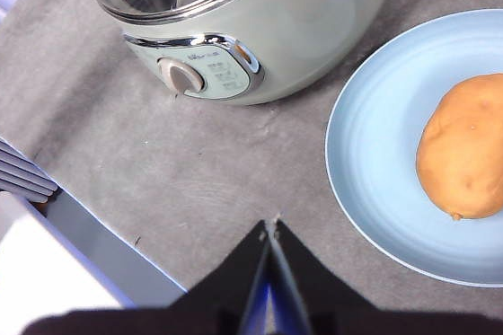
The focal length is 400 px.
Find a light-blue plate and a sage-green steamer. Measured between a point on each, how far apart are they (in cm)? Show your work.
Light-blue plate: pixel (380, 154), depth ≈ 31.5 cm
Sage-green steamer: pixel (281, 28), depth ≈ 28.7 cm
Difference across the image ≈ 11.8 cm
Depth difference = 31.5 − 28.7 = 2.8 cm
Total distance = √(difference across the image² + depth difference²) = √(11.8² + 2.8²) = 12.1 cm
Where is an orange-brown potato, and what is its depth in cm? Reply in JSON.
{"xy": [476, 156], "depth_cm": 23.3}
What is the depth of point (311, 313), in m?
0.077
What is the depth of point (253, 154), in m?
0.370
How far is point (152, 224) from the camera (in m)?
0.386
